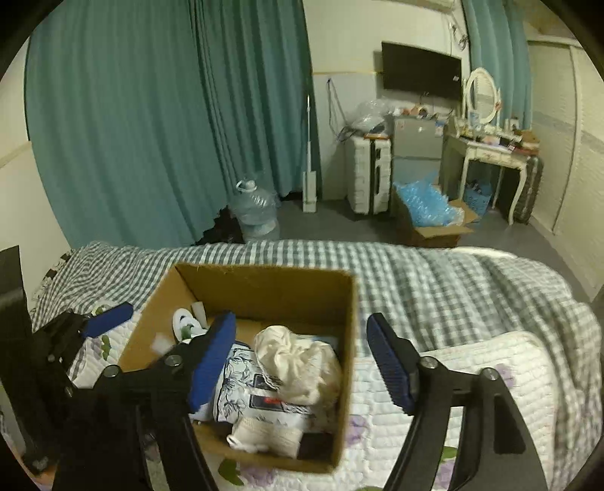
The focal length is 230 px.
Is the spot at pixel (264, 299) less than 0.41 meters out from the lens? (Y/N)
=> Y
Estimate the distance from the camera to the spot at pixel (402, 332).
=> It's about 0.27 meters away.
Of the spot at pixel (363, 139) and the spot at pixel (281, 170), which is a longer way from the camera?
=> The spot at pixel (281, 170) is the more distant one.
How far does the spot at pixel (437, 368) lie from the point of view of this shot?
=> Estimated at 0.07 meters.
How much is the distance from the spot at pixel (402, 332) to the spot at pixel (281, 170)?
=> Roughly 1.95 meters in a straight line.
